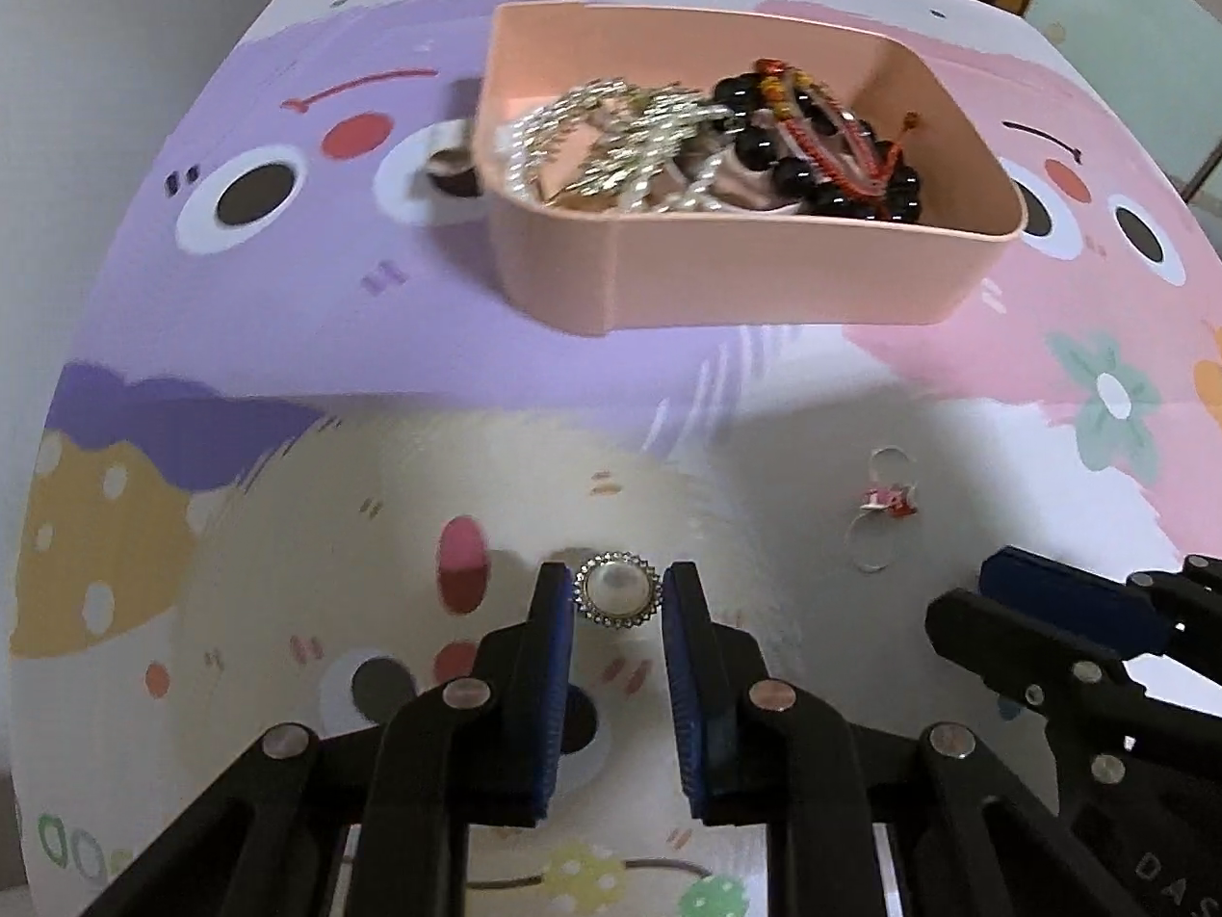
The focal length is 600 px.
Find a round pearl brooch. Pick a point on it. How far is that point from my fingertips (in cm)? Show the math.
Where the fingertips would meet: pixel (605, 589), depth ≈ 13.1 cm
Round pearl brooch: pixel (617, 591), depth ≈ 13.1 cm
Forward = object depth - fingertip depth = 13.1 - 13.1 = 0.0 cm
Right of the fingertips ≈ 0.3 cm
Down from the fingertips ≈ 0.1 cm
Total distance = √(forward² + right² + down²) = √(0.0² + 0.3² + 0.1²) = 0.3 cm
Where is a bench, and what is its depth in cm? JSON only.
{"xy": [128, 322], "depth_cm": 18.0}
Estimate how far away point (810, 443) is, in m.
0.164
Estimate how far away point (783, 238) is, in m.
0.143
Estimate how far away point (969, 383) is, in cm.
17.5
